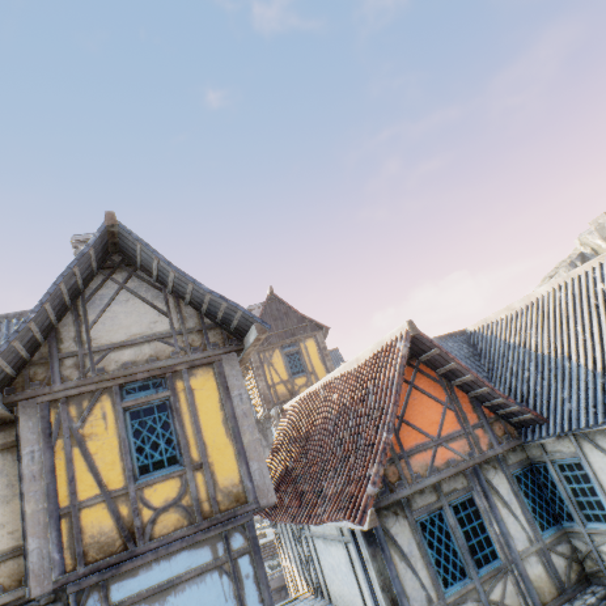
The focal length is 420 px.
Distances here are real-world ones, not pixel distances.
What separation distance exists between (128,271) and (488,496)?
357 inches

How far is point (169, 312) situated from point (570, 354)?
28.7 feet

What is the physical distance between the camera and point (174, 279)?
8.56 metres

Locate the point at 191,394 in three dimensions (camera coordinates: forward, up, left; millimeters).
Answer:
(8399, -1803, 2234)

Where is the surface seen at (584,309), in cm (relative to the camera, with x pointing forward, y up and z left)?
(963, -12, -627)

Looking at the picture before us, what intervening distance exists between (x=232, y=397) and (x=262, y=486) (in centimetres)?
176

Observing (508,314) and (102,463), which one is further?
(508,314)

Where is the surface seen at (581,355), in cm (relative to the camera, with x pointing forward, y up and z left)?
(914, -108, -585)

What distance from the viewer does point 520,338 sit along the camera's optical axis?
36.9 feet

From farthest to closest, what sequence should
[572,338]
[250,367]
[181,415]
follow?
[250,367] > [572,338] > [181,415]

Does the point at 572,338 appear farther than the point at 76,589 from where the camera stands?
Yes

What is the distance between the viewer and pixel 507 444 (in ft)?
30.9

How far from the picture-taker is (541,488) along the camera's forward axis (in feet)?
32.5

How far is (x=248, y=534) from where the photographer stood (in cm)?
772

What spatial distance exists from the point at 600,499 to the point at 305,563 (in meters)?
6.86

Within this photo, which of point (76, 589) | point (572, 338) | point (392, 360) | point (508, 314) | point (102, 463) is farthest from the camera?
point (508, 314)

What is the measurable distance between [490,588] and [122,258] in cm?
995

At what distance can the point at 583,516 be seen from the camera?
30.3ft

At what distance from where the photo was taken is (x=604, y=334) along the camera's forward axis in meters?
8.88

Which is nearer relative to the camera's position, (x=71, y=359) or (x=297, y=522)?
(x=71, y=359)

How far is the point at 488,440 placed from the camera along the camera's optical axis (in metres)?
9.37

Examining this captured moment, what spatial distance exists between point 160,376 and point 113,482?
1.97 meters

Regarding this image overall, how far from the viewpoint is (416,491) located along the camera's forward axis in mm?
8307
